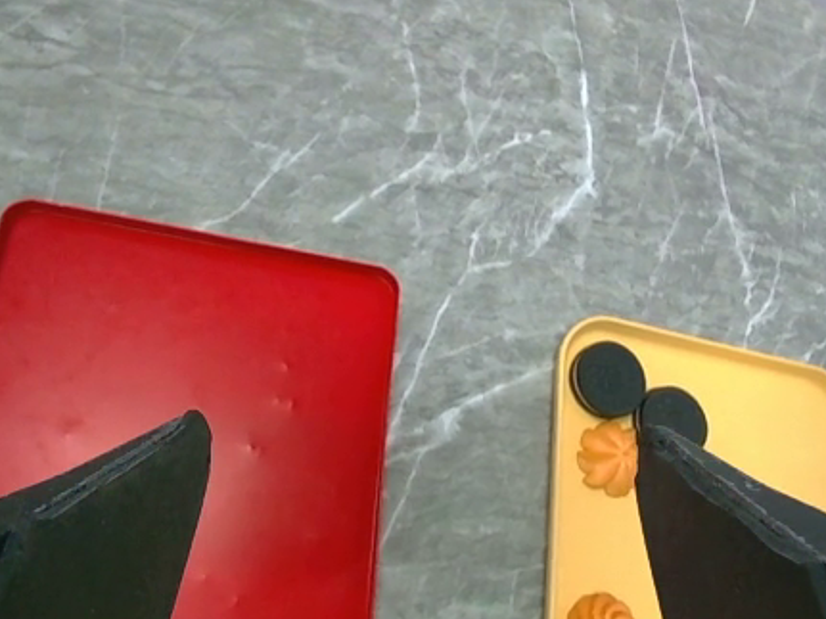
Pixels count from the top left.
Question: To drag the yellow tray located at <761, 405> toward the middle of the image, which side of it do you hold, left or right?
a. right
b. left
Answer: b. left

Question: If this photo were printed across a two-page spread, which page would the red tray located at <252, 480> be on, left or right?
a. right
b. left
Answer: b. left

